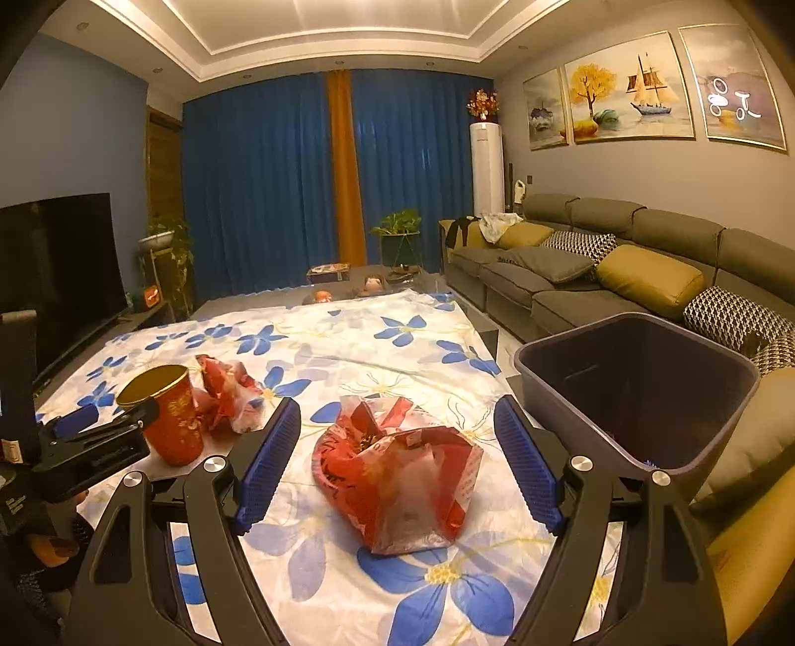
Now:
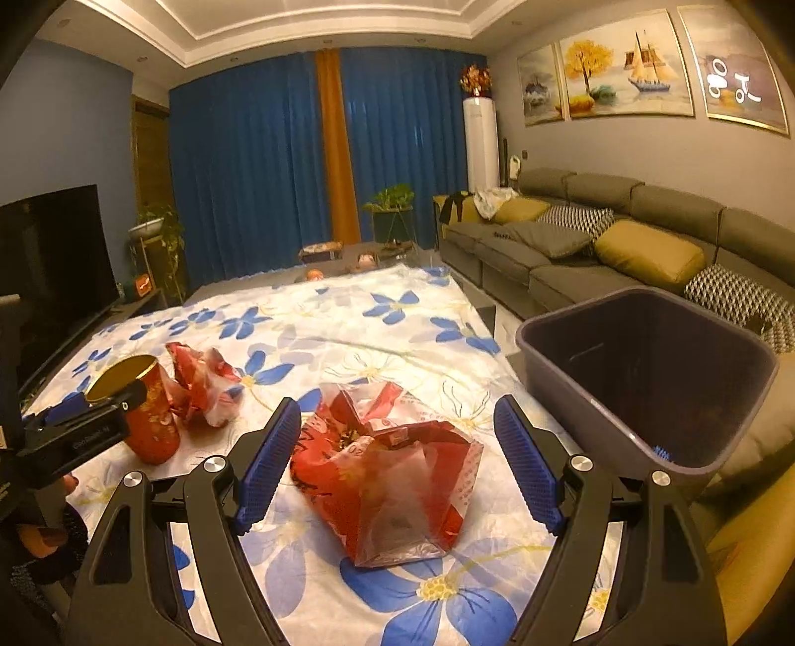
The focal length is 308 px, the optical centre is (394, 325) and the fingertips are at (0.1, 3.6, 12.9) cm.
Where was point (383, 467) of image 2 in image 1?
[399, 466]
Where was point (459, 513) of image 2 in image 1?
[462, 507]
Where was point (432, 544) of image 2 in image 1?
[438, 535]
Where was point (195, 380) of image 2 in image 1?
[223, 390]
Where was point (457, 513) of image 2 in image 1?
[460, 507]
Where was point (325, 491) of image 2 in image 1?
[351, 483]
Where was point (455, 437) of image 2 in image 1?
[460, 440]
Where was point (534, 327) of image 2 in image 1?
[534, 350]
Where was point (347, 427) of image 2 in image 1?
[366, 433]
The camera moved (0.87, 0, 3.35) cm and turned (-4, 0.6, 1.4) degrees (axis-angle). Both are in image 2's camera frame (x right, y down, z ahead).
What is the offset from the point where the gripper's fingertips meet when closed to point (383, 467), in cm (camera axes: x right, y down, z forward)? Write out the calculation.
In image 1: (399, 466)
Lens distortion: small
Without the rotation = (399, 466) rotated by (4, -0.6, -1.4) degrees = (399, 441)
Disparity in y = 441 - 467 = -26 px
Pixels from centre = 441 - 325 = 116 px
Depth = (focal length × move down - pixels from centre × move ahead) / disparity = (308 × 0 - 116 × 3.35) / (-26) = (0 - 388.6) / (-26) = -388.6 / (-26) = 14.9 cm
Right of the camera ≈ -0.6 cm
Down from the camera ≈ 7.5 cm
Offset = (right, down, depth) - fingertips = (-0.6, 7.5, 14.9) - (0.1, 3.6, 12.9) = (-0.7, 3.9, 2.0) cm
Between the fingers? no
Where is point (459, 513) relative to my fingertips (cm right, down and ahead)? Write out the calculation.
In image 1: (462, 507)
Lens distortion: large, but it mostly cancels out here
Without the rotation = (462, 507) rotated by (4, -0.6, -1.4) degrees = (460, 477)
Disparity in y = 477 - 513 = -36 px
Pixels from centre = 477 - 325 = 152 px
Depth = (focal length × move down - pixels from centre × move ahead) / disparity = (308 × 0 - 152 × 3.35) / (-36) = (0 - 509.2) / (-36) = -509.2 / (-36) = 14.1 cm
Right of the camera ≈ 3.5 cm
Down from the camera ≈ 10.2 cm
Offset = (right, down, depth) - fingertips = (3.5, 10.2, 14.1) - (0.1, 3.6, 12.9) = (3.4, 6.6, 1.2) cm
Between the fingers? no
